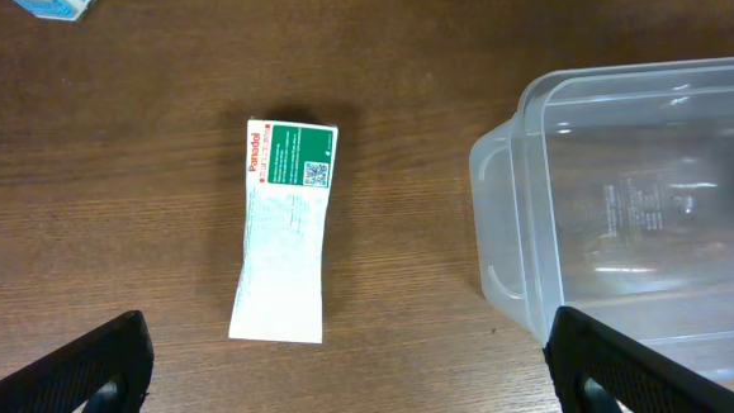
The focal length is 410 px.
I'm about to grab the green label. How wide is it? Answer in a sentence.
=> The real-world width of the green label is close to 3.3 centimeters.
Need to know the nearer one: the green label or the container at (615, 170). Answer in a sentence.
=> When the green label and the container at (615, 170) are compared by distance to the camera, the closer is the green label.
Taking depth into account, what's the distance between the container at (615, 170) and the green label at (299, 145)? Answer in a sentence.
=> Measured point to point, the container at (615, 170) and the green label at (299, 145) are 21.0 centimeters apart.
